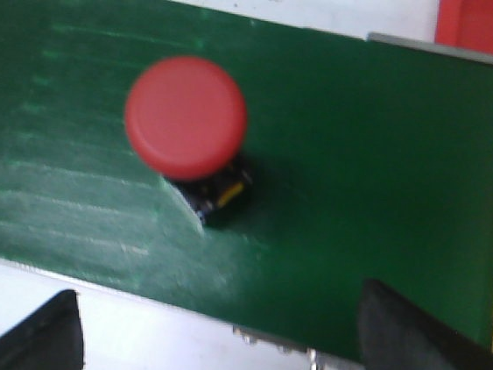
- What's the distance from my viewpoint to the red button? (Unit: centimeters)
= 13.4
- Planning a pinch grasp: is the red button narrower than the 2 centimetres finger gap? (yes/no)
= no
